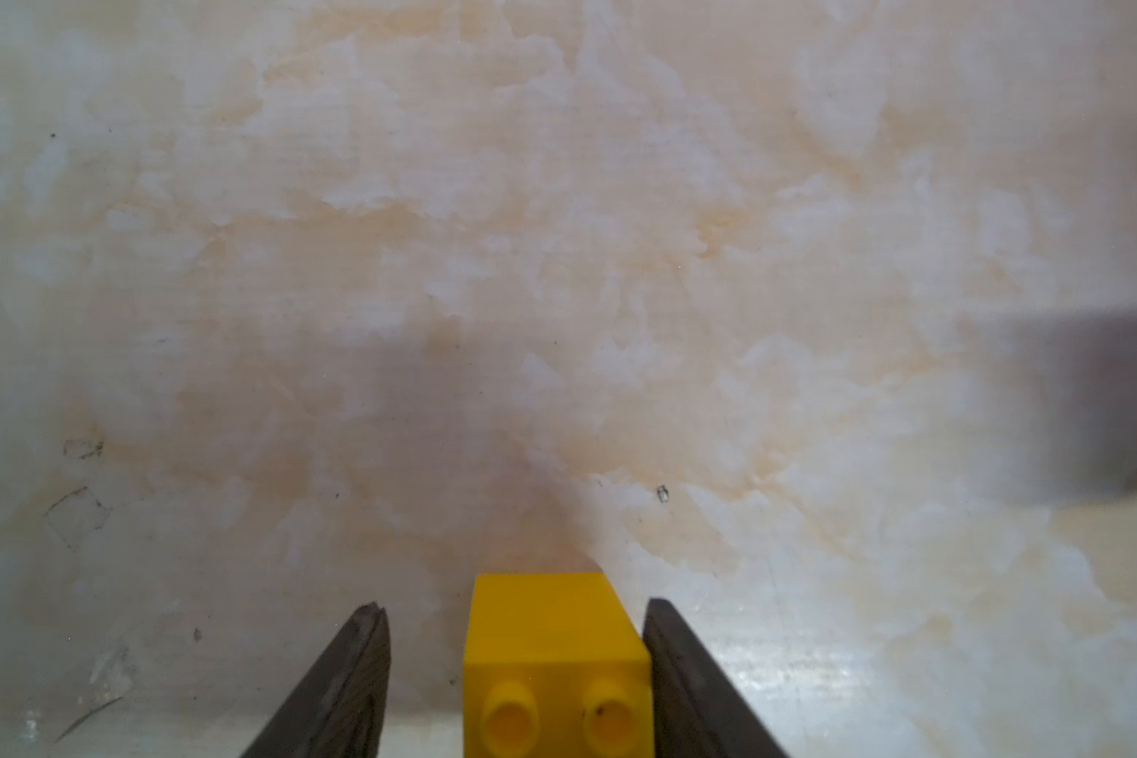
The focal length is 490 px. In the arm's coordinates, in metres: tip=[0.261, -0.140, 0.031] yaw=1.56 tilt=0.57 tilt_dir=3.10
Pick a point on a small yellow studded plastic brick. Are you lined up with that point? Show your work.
Small yellow studded plastic brick: at (555, 643)
Going straight down, the gripper lands at: (506, 634)
Error right in the image ≈ 0.008 m
Error up in the image ≈ 0.004 m
Image right, in the arm's axes = (cos(yaw), sin(yaw)) = (cos(1.56), sin(1.56)) = (0.011, 1.000)
Image up, in the arm's axes = (-sin(yaw), cos(yaw)) = (-1.000, 0.011)
Move = error right × image right + error up × image up = 0.008 × (0.011, 1.000) + 0.004 × (-1.000, 0.011) = (-0.004, 0.008) m
Goal = tip + move = (0.261, -0.140) + (-0.004, 0.008) = (0.257, -0.132) m
Distance to move = √((-0.004)² + 0.008²) = 0.009 m
Lined up (within 0.02 m)? 0.009 < 0.02, so yes
